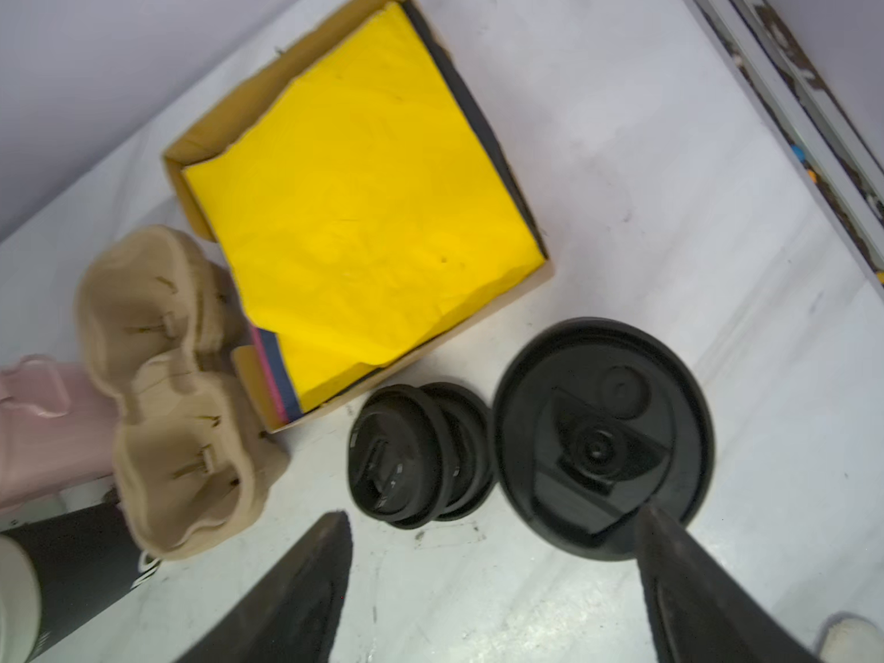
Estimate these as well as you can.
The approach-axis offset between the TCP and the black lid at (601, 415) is 0.05 m.
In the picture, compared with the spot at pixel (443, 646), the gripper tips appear higher.
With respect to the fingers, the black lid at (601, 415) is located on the right.
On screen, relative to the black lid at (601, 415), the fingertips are lower.
